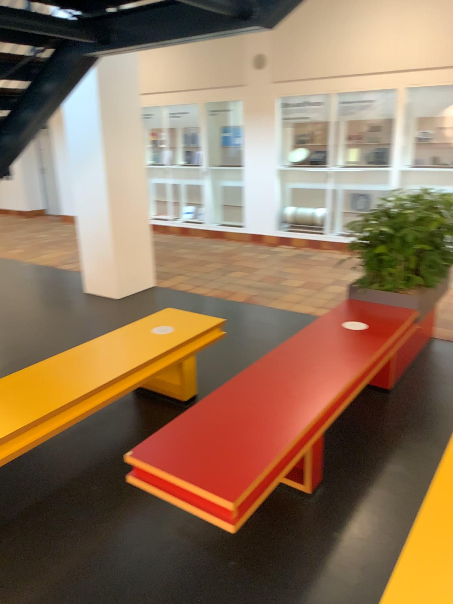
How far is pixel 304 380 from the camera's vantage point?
2.47 metres

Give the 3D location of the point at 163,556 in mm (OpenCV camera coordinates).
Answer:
(-249, 1040, 1985)

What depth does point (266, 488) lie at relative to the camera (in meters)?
1.90

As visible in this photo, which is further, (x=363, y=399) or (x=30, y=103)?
(x=30, y=103)

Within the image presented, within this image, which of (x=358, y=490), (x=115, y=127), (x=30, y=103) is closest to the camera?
(x=358, y=490)

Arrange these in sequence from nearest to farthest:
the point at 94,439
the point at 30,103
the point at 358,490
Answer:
the point at 358,490 → the point at 94,439 → the point at 30,103

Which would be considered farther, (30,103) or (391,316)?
(30,103)

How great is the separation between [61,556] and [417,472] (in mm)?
1664

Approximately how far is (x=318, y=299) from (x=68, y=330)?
2384 mm

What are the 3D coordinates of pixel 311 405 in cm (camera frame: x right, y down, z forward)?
(39, 50, 226)

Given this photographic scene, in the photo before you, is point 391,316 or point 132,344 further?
point 391,316

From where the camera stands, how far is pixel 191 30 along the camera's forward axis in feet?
8.86

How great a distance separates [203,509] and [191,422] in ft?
1.42

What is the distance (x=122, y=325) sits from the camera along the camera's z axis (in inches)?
175

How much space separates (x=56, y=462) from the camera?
2.57 metres

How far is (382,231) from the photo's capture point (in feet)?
11.5

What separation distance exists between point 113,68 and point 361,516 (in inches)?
176

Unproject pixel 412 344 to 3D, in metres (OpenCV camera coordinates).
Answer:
(1.35, 0.36, 3.61)

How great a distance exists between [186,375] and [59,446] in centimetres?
84

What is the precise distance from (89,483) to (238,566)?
863 mm

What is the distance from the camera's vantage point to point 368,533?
2.08m

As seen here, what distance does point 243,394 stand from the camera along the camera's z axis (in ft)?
7.68

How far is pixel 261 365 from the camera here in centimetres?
260
